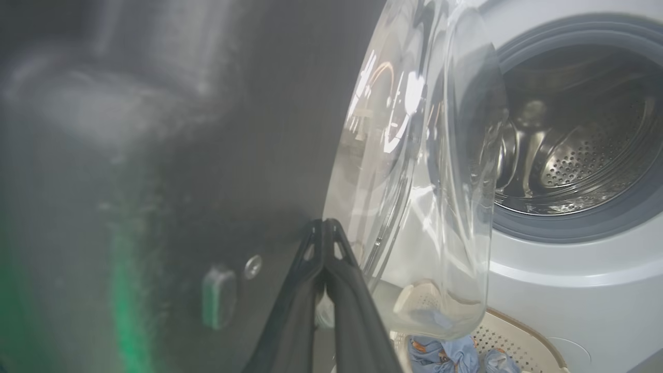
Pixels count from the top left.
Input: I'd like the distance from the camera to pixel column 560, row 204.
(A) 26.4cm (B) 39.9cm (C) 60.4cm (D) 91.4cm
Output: B
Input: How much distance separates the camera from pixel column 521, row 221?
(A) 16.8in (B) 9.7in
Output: A
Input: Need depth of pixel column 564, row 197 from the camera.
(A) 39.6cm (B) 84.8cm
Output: A
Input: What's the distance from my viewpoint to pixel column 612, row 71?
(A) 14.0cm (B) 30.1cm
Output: B
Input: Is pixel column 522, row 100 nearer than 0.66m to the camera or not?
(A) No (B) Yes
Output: B
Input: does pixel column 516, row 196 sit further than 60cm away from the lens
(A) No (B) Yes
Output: A
